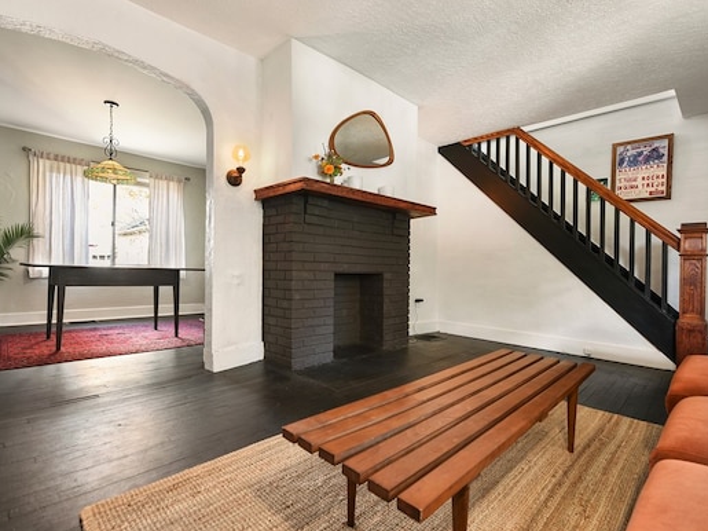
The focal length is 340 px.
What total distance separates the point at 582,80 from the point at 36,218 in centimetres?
683

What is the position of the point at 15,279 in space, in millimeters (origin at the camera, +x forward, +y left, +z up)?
(4537, 4701, -196)

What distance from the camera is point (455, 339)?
429cm

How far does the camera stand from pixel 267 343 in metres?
3.07

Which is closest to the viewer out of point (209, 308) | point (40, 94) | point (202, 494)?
point (202, 494)

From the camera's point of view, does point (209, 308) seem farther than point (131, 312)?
No

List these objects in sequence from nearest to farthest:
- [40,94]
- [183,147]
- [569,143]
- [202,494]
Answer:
[202,494]
[40,94]
[569,143]
[183,147]

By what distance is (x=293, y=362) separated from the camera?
9.26ft

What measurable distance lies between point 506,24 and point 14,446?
390 cm

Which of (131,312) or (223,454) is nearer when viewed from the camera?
(223,454)

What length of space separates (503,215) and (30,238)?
6364 mm

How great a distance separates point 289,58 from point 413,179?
6.03ft

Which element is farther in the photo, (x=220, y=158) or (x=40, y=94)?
(x=40, y=94)

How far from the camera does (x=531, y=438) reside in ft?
5.79

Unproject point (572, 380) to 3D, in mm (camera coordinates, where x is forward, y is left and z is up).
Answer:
(1657, -1026, -539)

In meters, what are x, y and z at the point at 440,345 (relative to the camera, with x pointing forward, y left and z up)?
(3.88, -0.96, -0.90)

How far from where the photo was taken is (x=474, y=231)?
14.9ft

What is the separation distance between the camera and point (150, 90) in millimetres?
3600

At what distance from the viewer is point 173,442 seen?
1.62 metres

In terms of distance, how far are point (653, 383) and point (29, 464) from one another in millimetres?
3985

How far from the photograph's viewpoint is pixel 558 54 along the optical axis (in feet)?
9.50

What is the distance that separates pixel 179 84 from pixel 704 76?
14.4ft

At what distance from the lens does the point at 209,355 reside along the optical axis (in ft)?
9.02
